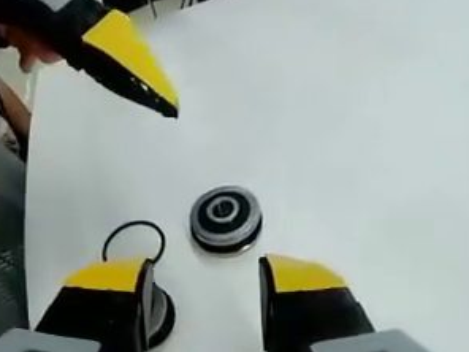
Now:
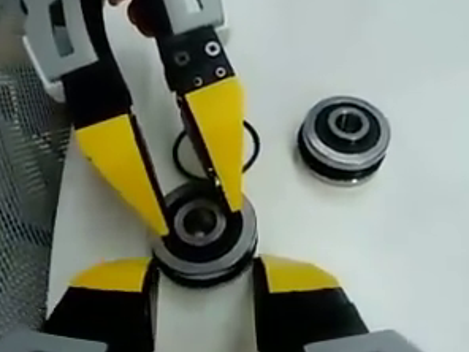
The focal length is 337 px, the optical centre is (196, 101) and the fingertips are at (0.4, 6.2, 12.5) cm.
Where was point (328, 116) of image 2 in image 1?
[207, 208]
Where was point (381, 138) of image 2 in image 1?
[251, 214]
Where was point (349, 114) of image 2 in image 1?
[223, 203]
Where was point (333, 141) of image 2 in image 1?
[215, 225]
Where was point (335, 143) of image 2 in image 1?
[217, 226]
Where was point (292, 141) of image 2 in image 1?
[187, 230]
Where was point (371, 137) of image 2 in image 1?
[244, 214]
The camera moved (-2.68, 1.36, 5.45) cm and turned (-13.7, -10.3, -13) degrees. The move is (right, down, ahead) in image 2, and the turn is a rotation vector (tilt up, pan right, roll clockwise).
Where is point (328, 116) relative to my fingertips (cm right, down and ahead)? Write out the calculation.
Same point in image 1: (207, 208)
Lens distortion: too large to triangulate
Depth by eye: about 14.4 cm
Right of the camera: about 6.0 cm
Down from the camera: about 0.7 cm
From the fingertips = (right, down, depth) - fingertips = (6.0, 0.7, 14.4) - (0.4, 6.2, 12.5) = (5.6, -5.5, 1.9) cm
Would closing now pinch that exact spot? no
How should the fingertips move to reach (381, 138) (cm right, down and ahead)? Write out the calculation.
Same point in image 1: (251, 214)
Lens distortion: too large to triangulate
Depth by eye: about 13.2 cm
Right of the camera: about 8.1 cm
Down from the camera: about 1.6 cm
From the fingertips = (right, down, depth) - fingertips = (8.1, 1.6, 13.2) - (0.4, 6.2, 12.5) = (7.7, -4.6, 0.7) cm
Would closing now pinch that exact spot? no
